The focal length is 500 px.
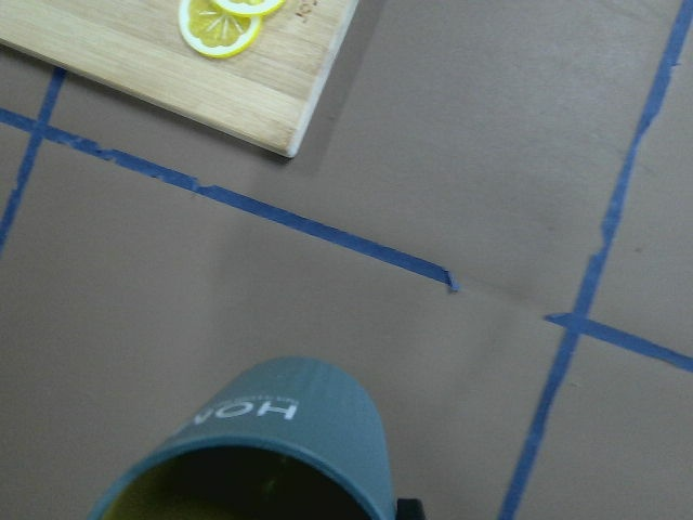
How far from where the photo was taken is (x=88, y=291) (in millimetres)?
356

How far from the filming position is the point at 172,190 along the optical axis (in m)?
0.35

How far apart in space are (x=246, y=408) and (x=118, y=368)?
0.25 meters

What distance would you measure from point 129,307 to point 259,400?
0.792 ft

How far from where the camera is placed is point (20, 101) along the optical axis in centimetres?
36.7

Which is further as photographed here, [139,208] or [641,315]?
[139,208]

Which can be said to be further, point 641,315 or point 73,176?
point 73,176

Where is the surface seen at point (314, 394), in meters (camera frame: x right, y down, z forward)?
(-0.011, 0.044, 0.160)

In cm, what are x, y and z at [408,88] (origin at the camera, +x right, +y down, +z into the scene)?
(4.1, -11.5, 33.8)

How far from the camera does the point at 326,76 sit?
337 mm

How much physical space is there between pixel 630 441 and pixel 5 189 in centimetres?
46.2

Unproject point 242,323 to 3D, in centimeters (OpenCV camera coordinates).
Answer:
(-7.3, 4.5, 34.4)

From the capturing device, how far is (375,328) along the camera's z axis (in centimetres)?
33.4

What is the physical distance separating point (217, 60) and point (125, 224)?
131 mm

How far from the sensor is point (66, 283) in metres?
0.36

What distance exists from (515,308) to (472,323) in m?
0.03

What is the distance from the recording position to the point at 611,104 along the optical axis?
325mm

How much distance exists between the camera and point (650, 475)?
31.2cm

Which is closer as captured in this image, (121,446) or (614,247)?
(614,247)

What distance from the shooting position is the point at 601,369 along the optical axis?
0.32 meters

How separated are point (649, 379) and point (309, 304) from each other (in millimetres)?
222
